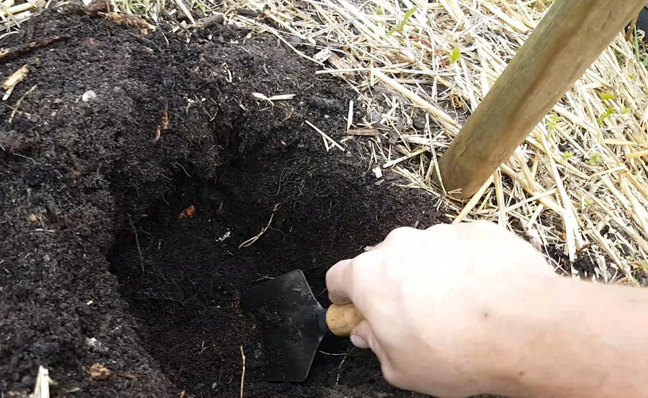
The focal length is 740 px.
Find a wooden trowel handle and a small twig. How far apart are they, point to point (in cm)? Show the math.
Wooden trowel handle: pixel (343, 319), depth ~ 58.3 cm
Small twig: pixel (137, 242), depth ~ 67.9 cm
Gap across the image ~ 19.5 cm
Depth gap = 67.9 - 58.3 = 9.6 cm
Total distance = sqrt(gap across the image**2 + depth gap**2) = sqrt(19.5**2 + 9.6**2) = 21.7 cm
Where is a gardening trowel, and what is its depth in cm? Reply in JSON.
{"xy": [294, 324], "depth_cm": 67.0}
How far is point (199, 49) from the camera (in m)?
0.670
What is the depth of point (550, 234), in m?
0.663
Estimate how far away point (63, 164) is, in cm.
58.4
